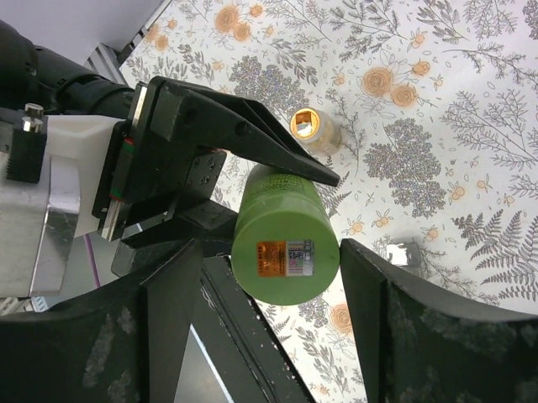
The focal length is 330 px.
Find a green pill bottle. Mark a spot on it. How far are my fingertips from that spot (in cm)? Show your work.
Where the fingertips would meet: at (268, 248), depth: about 14.9 cm
Green pill bottle: at (284, 249), depth: about 14.6 cm
Forward = object depth - fingertip depth = 14.6 - 14.9 = -0.3 cm
Right of the fingertips: about 0.7 cm
Down from the fingertips: about 0.0 cm
Total distance = sqrt(forward^2 + right^2 + down^2) = sqrt((-0.3)^2 + 0.7^2 + 0.0^2) = 0.8 cm
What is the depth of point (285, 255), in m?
0.15
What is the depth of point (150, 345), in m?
0.09
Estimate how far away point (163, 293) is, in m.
0.10
